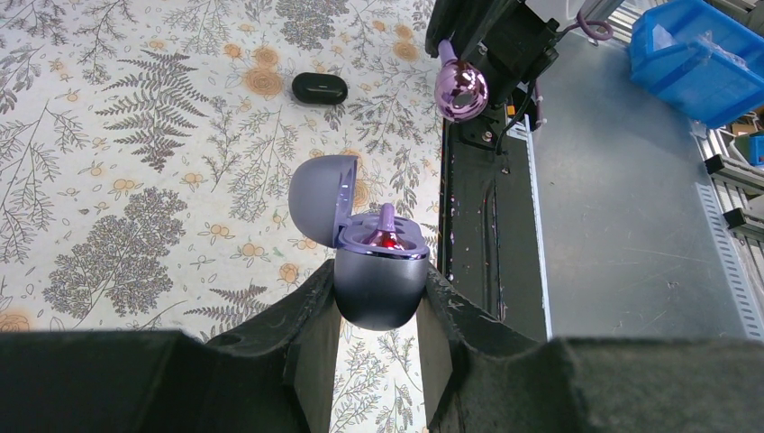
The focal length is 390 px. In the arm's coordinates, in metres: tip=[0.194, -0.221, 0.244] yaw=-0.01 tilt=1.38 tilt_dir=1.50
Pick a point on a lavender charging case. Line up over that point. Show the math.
Lavender charging case: at (380, 274)
Where the gripper would land: (378, 269)
Offset right in the image ≈ -0.011 m
Offset up in the image ≈ -0.018 m
Image right, in the arm's axes = (cos(yaw), sin(yaw)) = (cos(-0.01), sin(-0.01)) = (1.000, -0.010)
Image up, in the arm's axes = (-sin(yaw), cos(yaw)) = (0.010, 1.000)
Move = offset right * image right + offset up * image up = -0.011 * (1.000, -0.010) + (-0.018) * (0.010, 1.000) = (-0.011, -0.018) m
Goal = tip + move = (0.194, -0.221) + (-0.011, -0.018) = (0.183, -0.239) m
Length of the move = sqrt((-0.011)^2 + (-0.018)^2) = 0.021 m
Lined up before the move (within 0.02 m)? 0.021 >= 0.02, so no
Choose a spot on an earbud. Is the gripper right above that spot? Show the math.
Earbud: at (459, 85)
Where the gripper would land: (378, 269)
Offset right in the image ≈ 0.005 m
Offset up in the image ≈ 0.032 m
Image right, in the arm's axes = (cos(yaw), sin(yaw)) = (cos(-0.01), sin(-0.01)) = (1.000, -0.010)
Image up, in the arm's axes = (-sin(yaw), cos(yaw)) = (0.010, 1.000)
Move = offset right * image right + offset up * image up = 0.005 * (1.000, -0.010) + 0.032 * (0.010, 1.000) = (0.005, 0.032) m
Goal = tip + move = (0.194, -0.221) + (0.005, 0.032) = (0.199, -0.189) m
Length of the move = sqrt(0.005^2 + 0.032^2) = 0.032 m
Lined up (within 0.02 m)? 0.032 >= 0.02, so no
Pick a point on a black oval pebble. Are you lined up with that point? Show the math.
Black oval pebble: at (316, 87)
Where the gripper would land: (378, 269)
Offset right in the image ≈ -0.019 m
Offset up in the image ≈ 0.297 m
Image right, in the arm's axes = (cos(yaw), sin(yaw)) = (cos(-0.01), sin(-0.01)) = (1.000, -0.010)
Image up, in the arm's axes = (-sin(yaw), cos(yaw)) = (0.010, 1.000)
Move = offset right * image right + offset up * image up = -0.019 * (1.000, -0.010) + 0.297 * (0.010, 1.000) = (-0.016, 0.297) m
Goal = tip + move = (0.194, -0.221) + (-0.016, 0.297) = (0.178, 0.076) m
Length of the move = sqrt((-0.016)^2 + 0.297^2) = 0.297 m
Lined up (within 0.02 m)? 0.297 >= 0.02, so no
